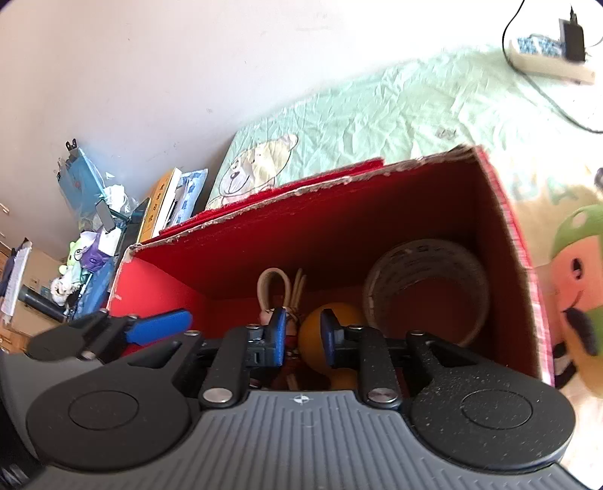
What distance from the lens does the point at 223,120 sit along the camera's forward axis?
569 mm

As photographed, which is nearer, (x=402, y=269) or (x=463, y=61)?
(x=402, y=269)

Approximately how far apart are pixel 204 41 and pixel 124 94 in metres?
0.24

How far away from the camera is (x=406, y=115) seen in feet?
1.14

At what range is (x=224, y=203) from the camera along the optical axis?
44.1 centimetres

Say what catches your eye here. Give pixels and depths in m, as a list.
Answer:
- pale green bedspread (396,113): 0.360 m
- small yellow ball (310,339): 0.192 m
- tape roll (426,290): 0.216 m

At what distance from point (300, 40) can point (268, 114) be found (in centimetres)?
18.0

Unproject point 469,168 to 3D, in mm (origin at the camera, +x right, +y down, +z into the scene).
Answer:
(85, -39, 121)

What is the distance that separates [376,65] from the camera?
438 mm

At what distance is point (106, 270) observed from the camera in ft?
1.86

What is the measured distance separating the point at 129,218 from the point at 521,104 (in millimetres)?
878

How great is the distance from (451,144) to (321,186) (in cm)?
23.1

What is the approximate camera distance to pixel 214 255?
9.00 inches

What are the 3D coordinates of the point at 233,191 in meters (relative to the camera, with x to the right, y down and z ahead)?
(-0.113, -0.086, 0.444)

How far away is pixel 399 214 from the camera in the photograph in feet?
0.54

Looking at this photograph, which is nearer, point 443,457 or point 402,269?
point 443,457

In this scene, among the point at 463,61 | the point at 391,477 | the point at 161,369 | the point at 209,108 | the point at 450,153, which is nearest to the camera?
the point at 391,477

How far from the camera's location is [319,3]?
34.6cm
